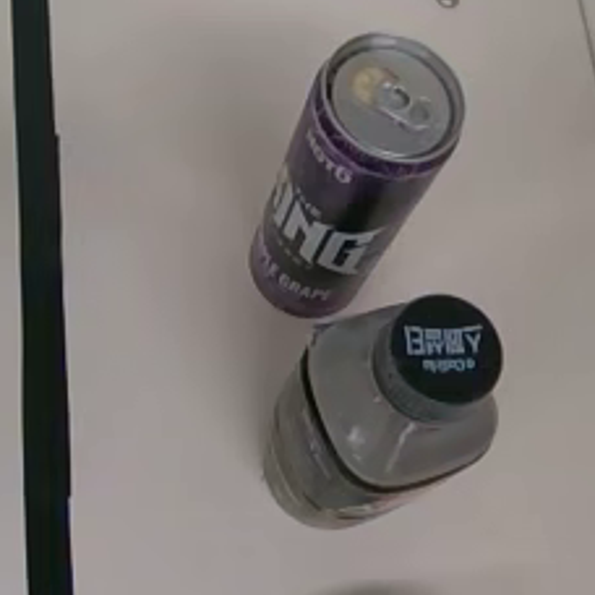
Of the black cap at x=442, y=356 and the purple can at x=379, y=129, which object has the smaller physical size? the black cap
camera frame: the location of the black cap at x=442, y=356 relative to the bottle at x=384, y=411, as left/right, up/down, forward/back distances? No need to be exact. right by 2 cm / up by 2 cm / back by 1 cm
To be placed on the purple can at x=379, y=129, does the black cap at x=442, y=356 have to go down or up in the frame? up
